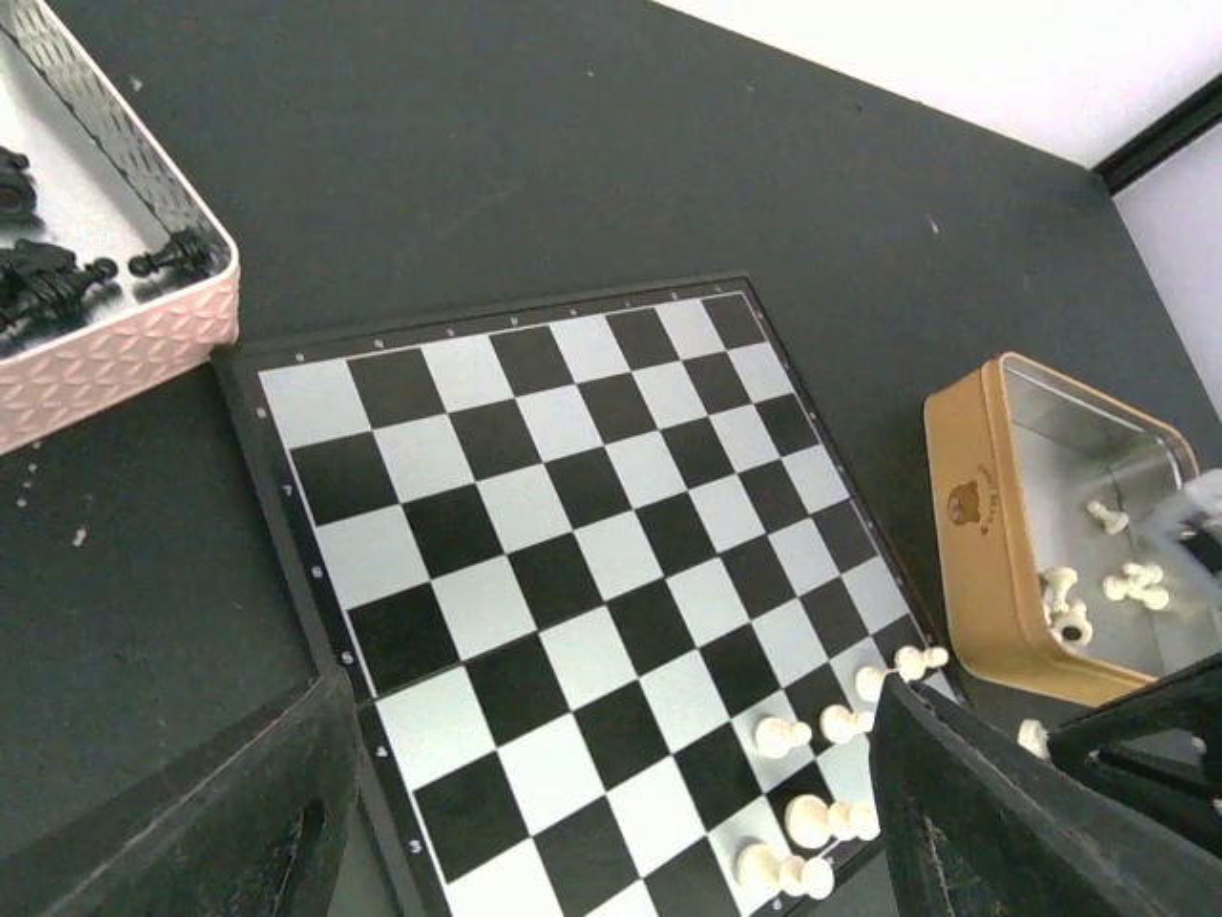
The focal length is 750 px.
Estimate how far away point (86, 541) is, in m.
0.246
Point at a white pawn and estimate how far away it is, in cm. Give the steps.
Position in the image: (778, 736)
Edge pixels: (755, 737), (812, 737)
Apparent span = 812 - 755 = 57 px
Real span ≈ 2.3 cm
Distance = focal length * real span / apparent span = 750 * 2.3 / 57 = 30.3 cm
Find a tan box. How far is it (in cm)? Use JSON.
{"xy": [1054, 453], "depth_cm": 51.2}
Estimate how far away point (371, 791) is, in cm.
24.1
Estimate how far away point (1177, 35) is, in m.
0.660
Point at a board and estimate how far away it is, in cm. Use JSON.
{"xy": [579, 545], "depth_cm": 30.9}
